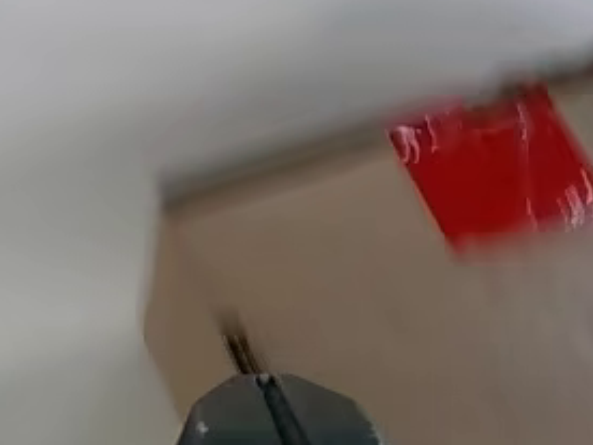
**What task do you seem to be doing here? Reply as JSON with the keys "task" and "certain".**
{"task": "possibly handling or approaching a tan, box-like object with a shiny red piece on it", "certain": false}

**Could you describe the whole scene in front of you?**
The view is blurry, with a large tan, flat-sided shape that looks like cardboard against a pale background. A shiny red piece of material lies across its upper edge at the right. Part of my dark gripper shows at the bottom.

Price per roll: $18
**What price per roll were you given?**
The price given is $18 per roll.

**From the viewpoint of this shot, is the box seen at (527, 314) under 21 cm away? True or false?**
true

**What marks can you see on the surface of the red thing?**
Whitish, streaky glints

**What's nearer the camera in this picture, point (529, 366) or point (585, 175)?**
point (529, 366)

